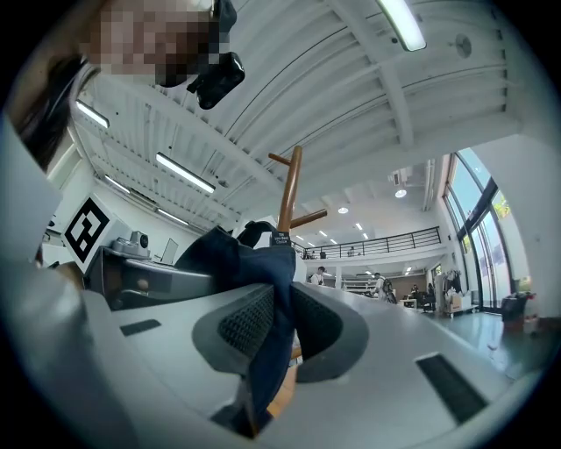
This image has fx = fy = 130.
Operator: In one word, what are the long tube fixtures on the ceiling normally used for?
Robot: Lighting
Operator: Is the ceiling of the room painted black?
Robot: No, it's white.
Operator: Is distance camera to the surface at [356, 162] smaller than 9ft?
Robot: Yep.
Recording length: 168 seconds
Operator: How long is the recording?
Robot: The recording is 168 seconds long.
Operator: How far does the surface at [199, 174] lie from the point of view of this shot?
Robot: 8.0ft.
Operator: Please tell me the depth of the rack @ [289, 188] as seen from the camera.
Robot: 1.1ft.
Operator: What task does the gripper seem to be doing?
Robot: It seems to be handling a dark blue cloth at a wooden stand with pegs, perhaps to hang it up or take it down.
